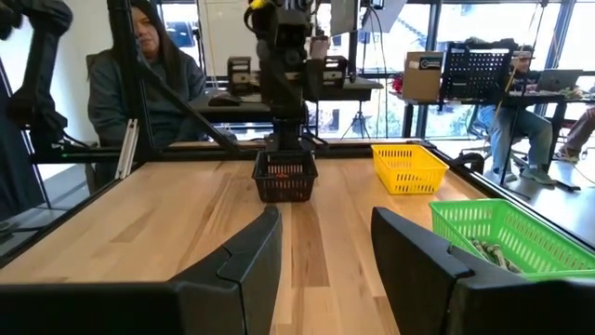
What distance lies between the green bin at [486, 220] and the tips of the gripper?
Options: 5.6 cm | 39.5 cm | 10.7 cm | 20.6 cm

39.5 cm

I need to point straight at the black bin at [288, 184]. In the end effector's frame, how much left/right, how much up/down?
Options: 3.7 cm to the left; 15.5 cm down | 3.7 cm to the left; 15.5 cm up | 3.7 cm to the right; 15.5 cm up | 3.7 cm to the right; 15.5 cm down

3.7 cm to the left; 15.5 cm down

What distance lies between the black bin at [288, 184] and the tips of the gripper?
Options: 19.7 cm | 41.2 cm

41.2 cm

